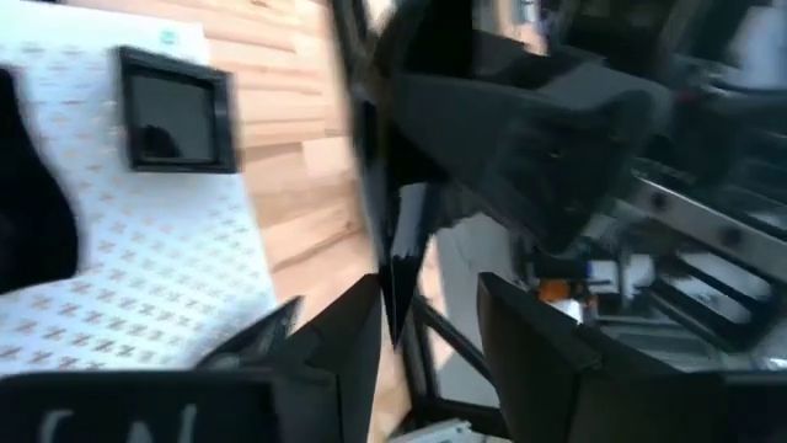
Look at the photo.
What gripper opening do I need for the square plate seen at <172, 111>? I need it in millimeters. About 62 millimeters
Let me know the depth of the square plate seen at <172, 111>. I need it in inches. About 8.7 inches
